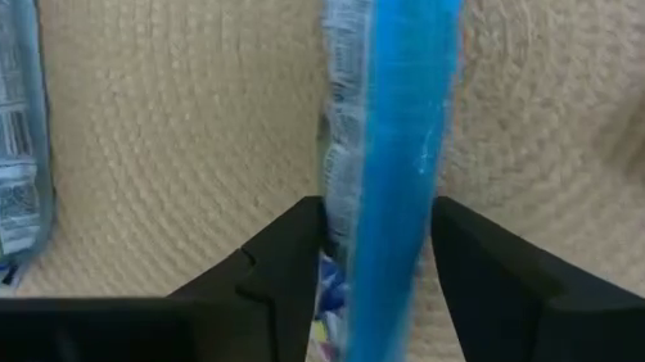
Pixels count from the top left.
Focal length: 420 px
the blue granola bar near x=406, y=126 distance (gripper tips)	0.029 metres.
